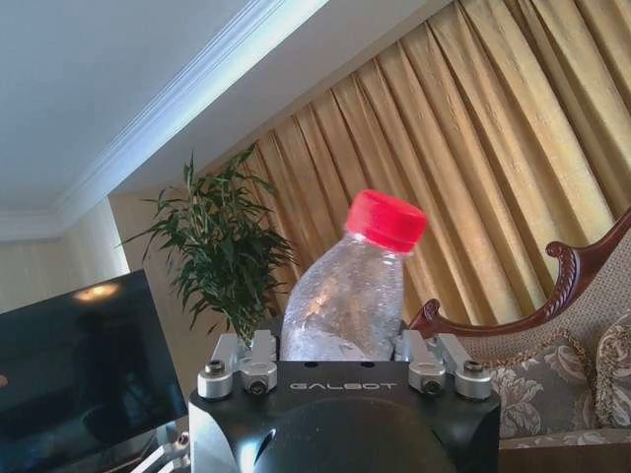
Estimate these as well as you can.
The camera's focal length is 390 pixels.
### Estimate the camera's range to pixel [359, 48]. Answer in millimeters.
approx. 2168 mm

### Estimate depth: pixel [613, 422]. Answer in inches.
approx. 46.1 in

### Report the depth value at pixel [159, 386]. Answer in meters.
approx. 2.319 m

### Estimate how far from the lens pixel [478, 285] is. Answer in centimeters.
approx. 218.0 cm

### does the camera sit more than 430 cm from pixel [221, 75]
no

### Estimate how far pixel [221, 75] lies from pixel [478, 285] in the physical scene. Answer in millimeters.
approx. 1824 mm

